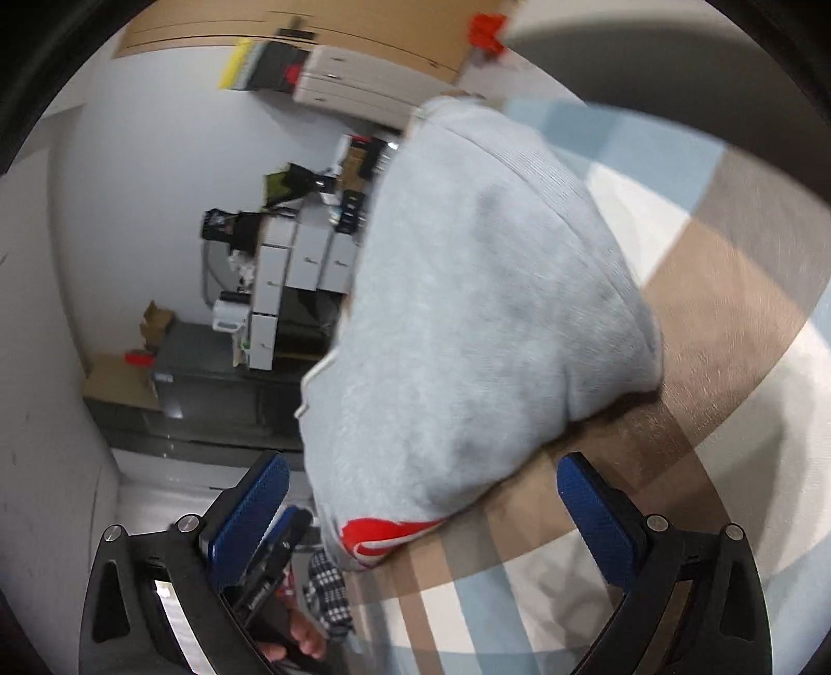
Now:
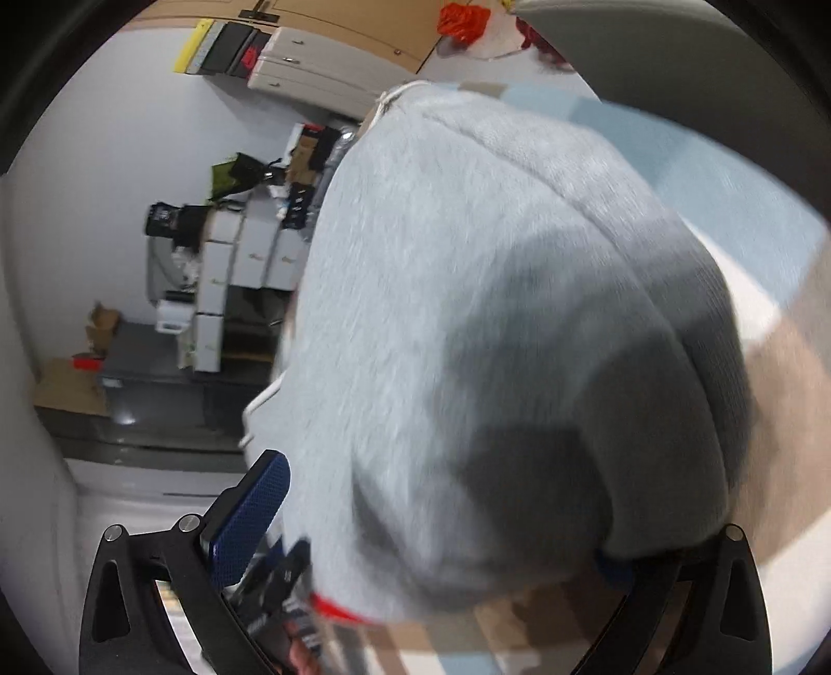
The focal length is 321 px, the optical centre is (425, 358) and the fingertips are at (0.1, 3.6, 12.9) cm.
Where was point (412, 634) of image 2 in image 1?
[433, 564]
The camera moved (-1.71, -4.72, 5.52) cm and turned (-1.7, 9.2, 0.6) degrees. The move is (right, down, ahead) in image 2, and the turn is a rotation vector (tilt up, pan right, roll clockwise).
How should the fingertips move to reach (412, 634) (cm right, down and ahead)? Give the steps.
In image 1: (433, 564)
Lens distortion: too large to triangulate
Estimated depth: about 18.2 cm
Right of the camera: about -1.0 cm
Down from the camera: about 21.7 cm
Offset = (right, down, depth) - fingertips = (-1.0, 21.7, 18.2) - (0.1, 3.6, 12.9) = (-1.1, 18.1, 5.3) cm
Would the fingertips close on that exact spot? no
